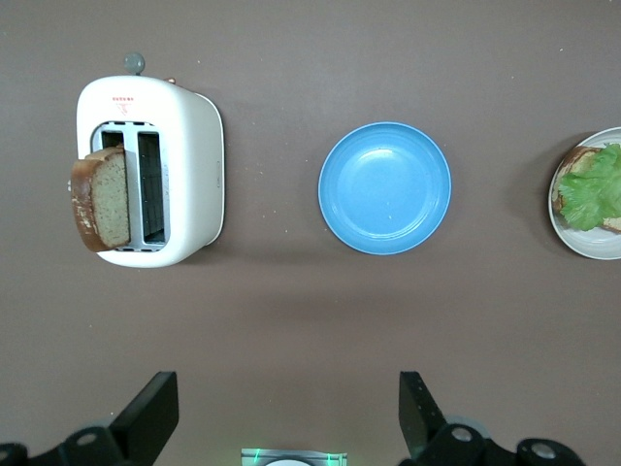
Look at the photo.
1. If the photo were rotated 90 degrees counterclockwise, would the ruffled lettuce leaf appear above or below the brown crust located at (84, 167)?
Above
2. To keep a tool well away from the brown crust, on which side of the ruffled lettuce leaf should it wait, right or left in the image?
Right
